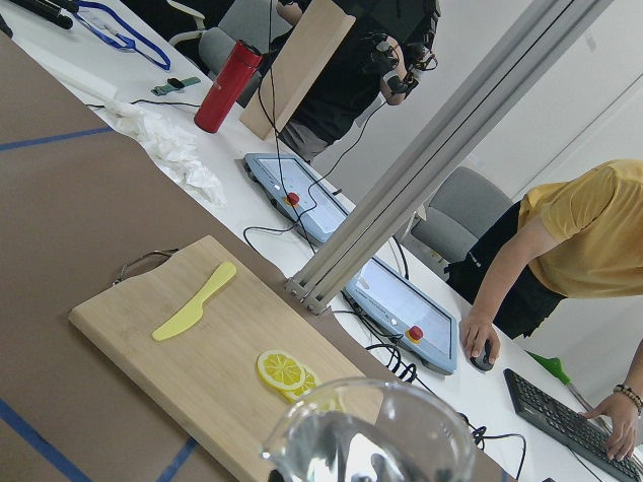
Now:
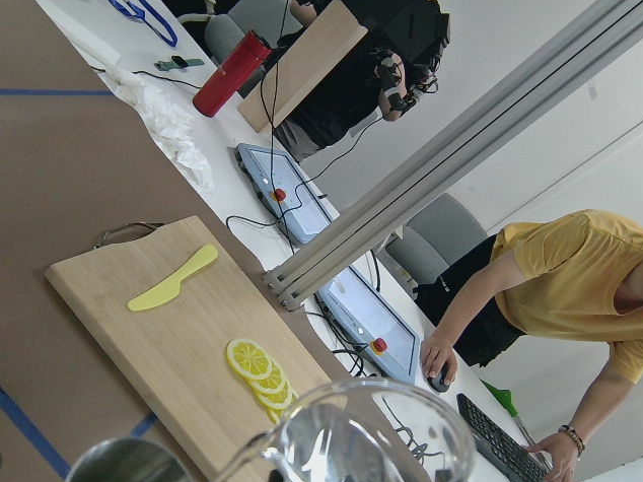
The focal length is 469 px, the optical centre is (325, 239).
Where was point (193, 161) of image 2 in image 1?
[202, 180]
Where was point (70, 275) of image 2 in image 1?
[93, 315]
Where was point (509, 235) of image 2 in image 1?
[534, 200]
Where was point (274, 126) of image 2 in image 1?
[278, 130]
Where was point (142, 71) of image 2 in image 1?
[140, 100]
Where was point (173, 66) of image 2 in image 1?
[170, 89]
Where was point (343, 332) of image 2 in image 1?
[376, 325]
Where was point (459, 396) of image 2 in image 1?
[506, 371]
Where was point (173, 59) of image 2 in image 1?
[169, 82]
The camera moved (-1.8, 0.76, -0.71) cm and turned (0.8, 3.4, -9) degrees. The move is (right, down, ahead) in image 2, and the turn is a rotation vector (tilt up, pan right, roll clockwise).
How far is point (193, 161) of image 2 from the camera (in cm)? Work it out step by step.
Same point in image 1: (202, 180)
Lens distortion: small
Without the rotation = (202, 180) rotated by (-0.8, -3.4, 9) degrees = (183, 165)
Shift in x = 183 - 193 = -10 px
Pixels from centre = 183 - 325 = -142 px
Depth = (focal length × move right - pixels from centre × move ahead) / shift = (469 × (-1.8) - (-142) × (-0.71)) / (-10) = (-844.2 - 100.82) / (-10) = -945.02 / (-10) = 94.5 cm
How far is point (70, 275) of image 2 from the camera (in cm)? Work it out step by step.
Same point in image 1: (93, 315)
Lens distortion: small
Without the rotation = (93, 315) rotated by (-0.8, -3.4, 9) degrees = (47, 284)
Shift in x = 47 - 70 = -23 px
Pixels from centre = 47 - 325 = -278 px
Depth = (focal length × move right - pixels from centre × move ahead) / shift = (469 × (-1.8) - (-278) × (-0.71)) / (-23) = (-844.2 - 197.38) / (-23) = -1041.58 / (-23) = 45.3 cm
